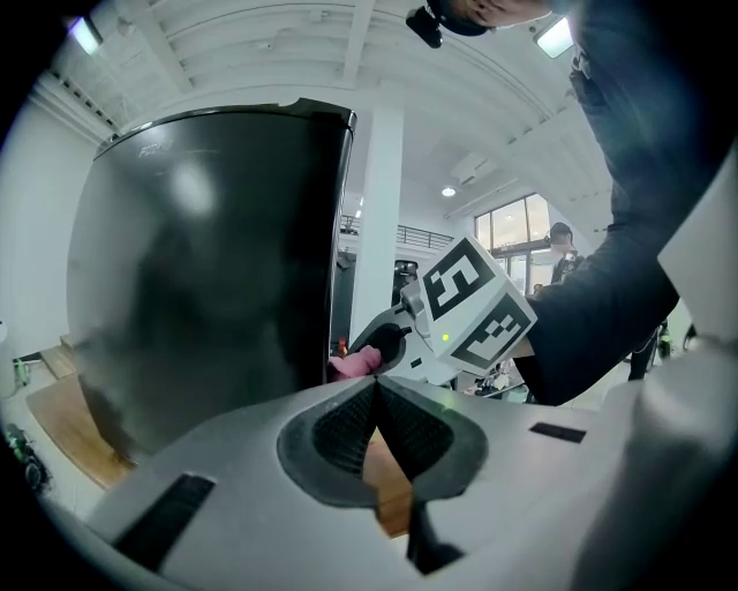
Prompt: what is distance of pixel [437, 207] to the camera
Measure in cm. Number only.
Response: 675.5

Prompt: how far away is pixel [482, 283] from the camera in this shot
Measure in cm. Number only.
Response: 9.4

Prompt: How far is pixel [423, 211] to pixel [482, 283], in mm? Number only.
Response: 7623

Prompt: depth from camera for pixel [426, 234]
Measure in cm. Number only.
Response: 686.6

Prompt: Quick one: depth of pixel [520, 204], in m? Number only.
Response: 4.524

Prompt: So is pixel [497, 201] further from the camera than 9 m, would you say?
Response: No.

